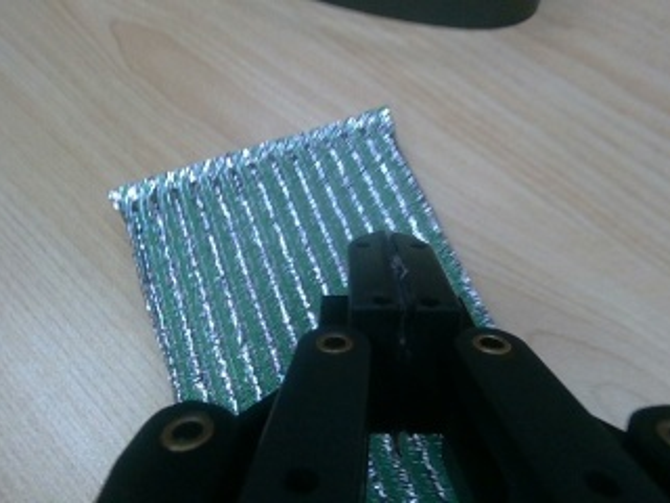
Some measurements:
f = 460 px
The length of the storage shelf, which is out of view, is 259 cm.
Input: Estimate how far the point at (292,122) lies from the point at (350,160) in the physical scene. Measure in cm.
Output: 2.8
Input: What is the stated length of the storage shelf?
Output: 259 cm
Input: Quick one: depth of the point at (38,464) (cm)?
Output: 11.8
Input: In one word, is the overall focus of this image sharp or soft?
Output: Soft
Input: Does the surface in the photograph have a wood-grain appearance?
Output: Yes, it does.
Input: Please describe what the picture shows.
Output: The picture shows a black robotic gripper positioned above a green and silver striped scouring pad or cloth on a light wood-grain surface.
